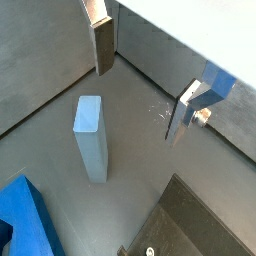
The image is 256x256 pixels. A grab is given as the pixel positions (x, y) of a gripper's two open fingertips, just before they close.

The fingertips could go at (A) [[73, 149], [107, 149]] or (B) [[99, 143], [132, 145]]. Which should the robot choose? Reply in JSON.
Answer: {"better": "A", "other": "finger_hits_object"}

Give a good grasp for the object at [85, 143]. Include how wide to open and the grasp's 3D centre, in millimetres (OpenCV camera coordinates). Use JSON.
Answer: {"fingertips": [[71, 136], [113, 134]], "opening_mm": 52, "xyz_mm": [-41, 6, 197]}

